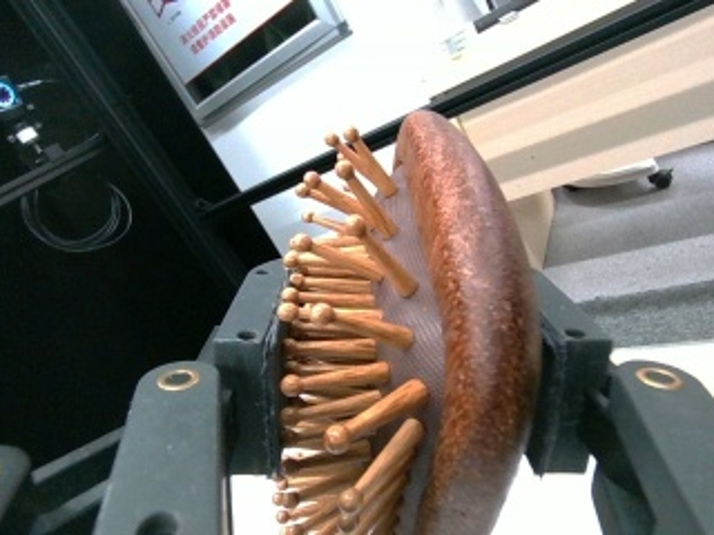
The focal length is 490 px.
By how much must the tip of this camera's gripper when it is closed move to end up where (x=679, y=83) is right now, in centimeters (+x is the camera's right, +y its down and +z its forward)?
(68.2, -40.0, 92.7)

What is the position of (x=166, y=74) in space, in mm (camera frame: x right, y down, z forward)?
(-494, -500, 1242)

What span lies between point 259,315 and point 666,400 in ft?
0.22

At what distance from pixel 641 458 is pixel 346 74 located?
1321 mm

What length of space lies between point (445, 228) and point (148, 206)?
1.48 meters

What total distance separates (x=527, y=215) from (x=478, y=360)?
159.9cm

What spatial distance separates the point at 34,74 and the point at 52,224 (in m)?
0.38

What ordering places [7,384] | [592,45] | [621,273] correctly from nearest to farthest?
[592,45]
[7,384]
[621,273]

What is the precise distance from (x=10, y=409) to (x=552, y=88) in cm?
147.3

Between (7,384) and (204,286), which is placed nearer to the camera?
(7,384)

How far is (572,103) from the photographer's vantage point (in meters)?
1.14

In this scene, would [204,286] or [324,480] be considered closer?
[324,480]

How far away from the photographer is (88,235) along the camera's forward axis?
4.264 feet

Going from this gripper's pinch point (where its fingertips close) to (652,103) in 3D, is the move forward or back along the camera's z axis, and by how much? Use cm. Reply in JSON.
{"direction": "forward", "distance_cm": 96.9}

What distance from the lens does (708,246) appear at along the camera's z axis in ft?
4.17

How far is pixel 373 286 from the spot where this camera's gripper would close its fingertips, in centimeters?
0.4

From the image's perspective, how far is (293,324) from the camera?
0.307 ft

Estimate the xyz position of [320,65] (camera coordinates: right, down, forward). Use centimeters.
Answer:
(-9.8, -53.8, 128.7)

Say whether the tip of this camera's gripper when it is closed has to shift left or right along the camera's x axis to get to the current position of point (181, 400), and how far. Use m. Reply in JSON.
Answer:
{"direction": "left", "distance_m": 0.032}

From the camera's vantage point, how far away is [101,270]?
130.8 centimetres

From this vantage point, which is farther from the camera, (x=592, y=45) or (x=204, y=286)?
(x=204, y=286)

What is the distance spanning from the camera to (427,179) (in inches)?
3.46

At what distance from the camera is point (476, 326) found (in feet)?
0.23

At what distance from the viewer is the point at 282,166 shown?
1511 millimetres

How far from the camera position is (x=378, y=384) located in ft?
0.30

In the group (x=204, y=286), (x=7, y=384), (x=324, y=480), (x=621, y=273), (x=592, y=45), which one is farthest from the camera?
(x=204, y=286)

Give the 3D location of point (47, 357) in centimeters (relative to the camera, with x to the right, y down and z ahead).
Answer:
(-77.0, 22.5, 118.9)
